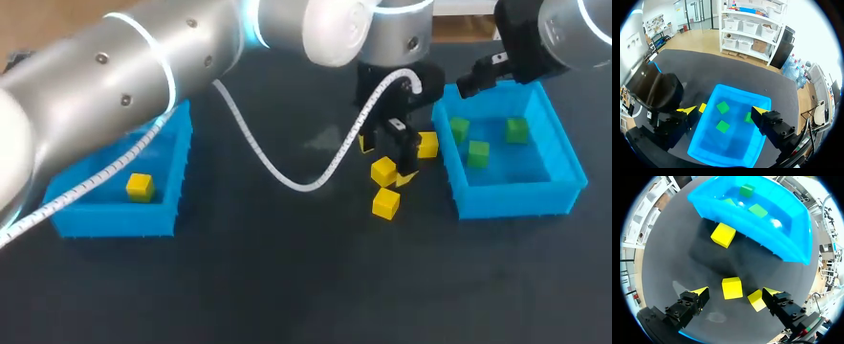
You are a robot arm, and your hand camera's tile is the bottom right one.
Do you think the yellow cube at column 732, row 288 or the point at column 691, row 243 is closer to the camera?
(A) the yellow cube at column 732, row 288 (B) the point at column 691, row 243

(A)

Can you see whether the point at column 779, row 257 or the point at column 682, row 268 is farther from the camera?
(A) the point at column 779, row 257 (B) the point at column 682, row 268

(A)

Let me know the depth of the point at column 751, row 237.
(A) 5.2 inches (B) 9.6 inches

(A)

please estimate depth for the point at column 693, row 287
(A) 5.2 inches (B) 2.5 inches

(A)

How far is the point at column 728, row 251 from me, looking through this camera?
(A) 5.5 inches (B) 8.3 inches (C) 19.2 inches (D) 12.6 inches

(A)

